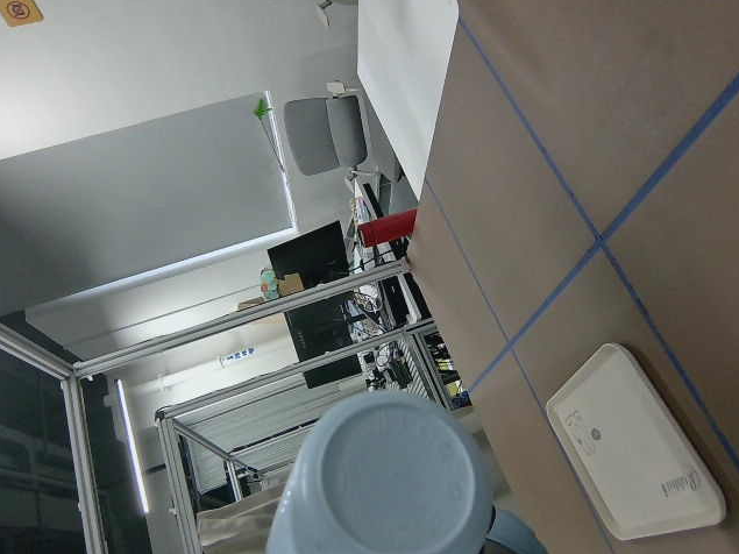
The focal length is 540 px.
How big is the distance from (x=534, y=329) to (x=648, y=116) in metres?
0.440

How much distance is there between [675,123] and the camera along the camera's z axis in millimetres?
474

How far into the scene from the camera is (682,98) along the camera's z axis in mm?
458

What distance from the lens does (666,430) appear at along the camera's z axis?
0.620m

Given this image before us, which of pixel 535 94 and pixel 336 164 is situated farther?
pixel 336 164

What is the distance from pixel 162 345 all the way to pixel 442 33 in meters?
0.989

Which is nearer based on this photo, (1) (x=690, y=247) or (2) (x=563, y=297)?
(1) (x=690, y=247)

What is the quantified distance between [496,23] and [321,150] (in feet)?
8.214

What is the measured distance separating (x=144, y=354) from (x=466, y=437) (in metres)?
1.256

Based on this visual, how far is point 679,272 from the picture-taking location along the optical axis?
0.527m

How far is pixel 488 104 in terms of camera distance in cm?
78.4

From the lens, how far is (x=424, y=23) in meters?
1.152

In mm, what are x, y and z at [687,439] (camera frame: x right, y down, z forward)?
(350, 179, 590)

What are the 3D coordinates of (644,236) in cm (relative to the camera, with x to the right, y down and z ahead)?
(28.7, -4.2, 56.0)

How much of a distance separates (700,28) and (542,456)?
0.796 metres

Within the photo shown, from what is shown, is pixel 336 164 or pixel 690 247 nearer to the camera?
pixel 690 247

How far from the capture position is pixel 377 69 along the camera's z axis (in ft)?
5.092

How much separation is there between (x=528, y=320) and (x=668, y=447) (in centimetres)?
30.2

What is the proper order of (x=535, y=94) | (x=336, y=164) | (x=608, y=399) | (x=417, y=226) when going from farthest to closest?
1. (x=336, y=164)
2. (x=417, y=226)
3. (x=608, y=399)
4. (x=535, y=94)

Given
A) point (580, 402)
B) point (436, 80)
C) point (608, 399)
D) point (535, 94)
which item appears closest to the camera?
point (535, 94)

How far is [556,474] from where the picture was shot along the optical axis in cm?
97.5

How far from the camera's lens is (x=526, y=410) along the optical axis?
1.020 m

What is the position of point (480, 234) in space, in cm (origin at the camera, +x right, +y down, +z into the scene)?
(19.8, -7.6, 96.3)
